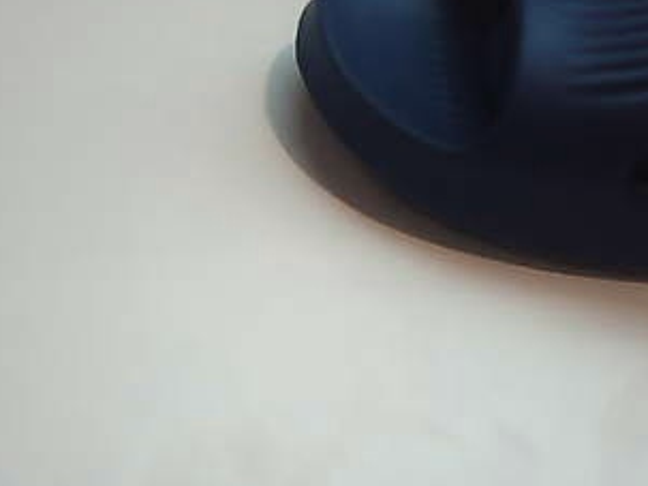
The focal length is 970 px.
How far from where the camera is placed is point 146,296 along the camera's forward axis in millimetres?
241

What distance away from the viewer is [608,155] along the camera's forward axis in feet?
0.794

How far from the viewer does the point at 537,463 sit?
0.217m

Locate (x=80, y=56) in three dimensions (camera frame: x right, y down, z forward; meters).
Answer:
(-0.078, -0.060, 0.310)

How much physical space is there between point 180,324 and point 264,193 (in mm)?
53

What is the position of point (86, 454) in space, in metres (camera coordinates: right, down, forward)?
(-0.051, 0.045, 0.207)

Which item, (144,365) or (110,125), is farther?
(110,125)

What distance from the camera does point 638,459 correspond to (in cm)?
22.1

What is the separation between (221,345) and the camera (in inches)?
9.15

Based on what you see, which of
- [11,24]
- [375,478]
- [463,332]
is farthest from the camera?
[11,24]

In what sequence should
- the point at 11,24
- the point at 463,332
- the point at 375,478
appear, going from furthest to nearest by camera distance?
the point at 11,24, the point at 463,332, the point at 375,478

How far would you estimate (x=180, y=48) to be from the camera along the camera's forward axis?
12.56 inches

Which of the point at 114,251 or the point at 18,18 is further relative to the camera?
the point at 18,18

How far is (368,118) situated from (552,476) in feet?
0.343

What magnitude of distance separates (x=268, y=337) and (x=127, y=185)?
0.066 metres

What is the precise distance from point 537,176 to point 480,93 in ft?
0.113

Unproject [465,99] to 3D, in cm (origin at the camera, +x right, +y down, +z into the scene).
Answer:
(3.9, -4.0, 26.9)

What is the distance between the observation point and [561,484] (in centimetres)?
21.3

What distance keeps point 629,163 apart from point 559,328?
45mm

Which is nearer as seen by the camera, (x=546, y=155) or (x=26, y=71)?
(x=546, y=155)

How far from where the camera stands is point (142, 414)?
0.216m

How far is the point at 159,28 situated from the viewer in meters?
0.326

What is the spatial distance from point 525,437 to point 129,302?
0.327 ft
